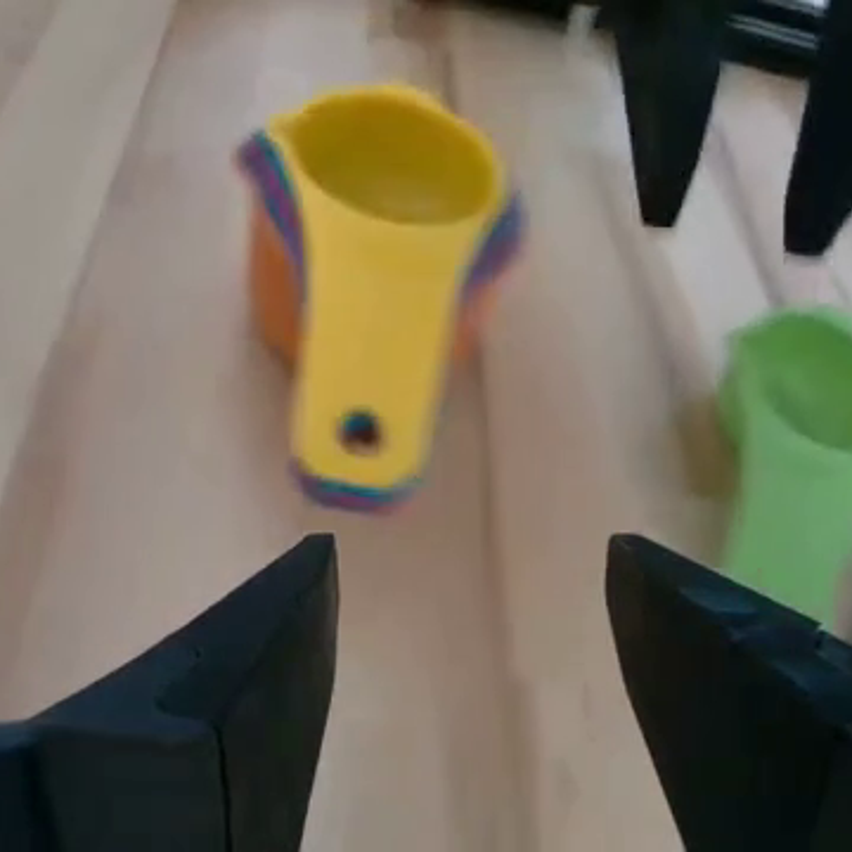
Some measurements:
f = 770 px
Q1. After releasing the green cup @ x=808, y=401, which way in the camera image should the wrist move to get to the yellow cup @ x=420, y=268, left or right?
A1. left

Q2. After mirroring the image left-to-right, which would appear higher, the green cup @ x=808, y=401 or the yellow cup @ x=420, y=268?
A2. the yellow cup

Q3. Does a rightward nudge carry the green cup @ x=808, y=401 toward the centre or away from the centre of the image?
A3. away from the centre

